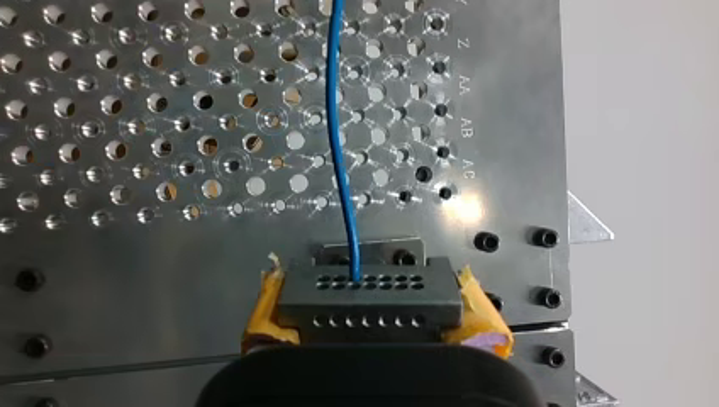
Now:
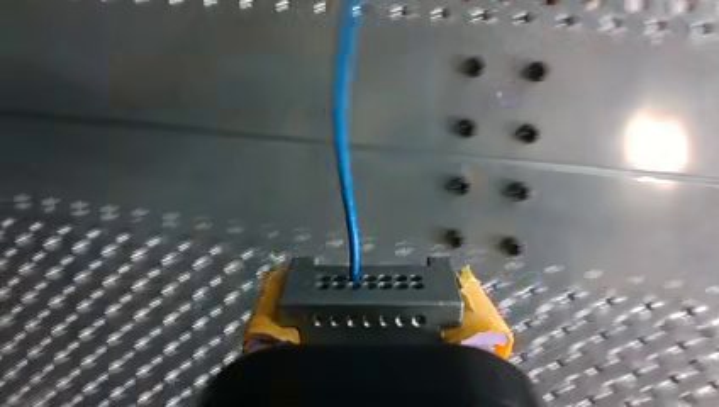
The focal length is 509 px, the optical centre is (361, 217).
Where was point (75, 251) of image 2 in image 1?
out of view
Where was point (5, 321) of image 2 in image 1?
out of view
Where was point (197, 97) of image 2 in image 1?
out of view
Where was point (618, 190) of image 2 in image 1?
[152, 386]
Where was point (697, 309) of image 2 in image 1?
out of view
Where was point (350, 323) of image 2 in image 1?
moved
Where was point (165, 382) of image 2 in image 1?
out of view
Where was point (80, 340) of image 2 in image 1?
out of view
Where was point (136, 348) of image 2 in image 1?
out of view
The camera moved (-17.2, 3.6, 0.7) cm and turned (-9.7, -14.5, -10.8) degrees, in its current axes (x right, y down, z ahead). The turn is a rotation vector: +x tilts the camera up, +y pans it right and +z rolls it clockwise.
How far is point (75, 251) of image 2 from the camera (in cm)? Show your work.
Match in image 1: out of view, so can't triangulate
Depth by eye: about 32.1 cm
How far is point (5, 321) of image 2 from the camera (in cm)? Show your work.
Match in image 1: out of view, so can't triangulate
Depth by eye: about 34.4 cm
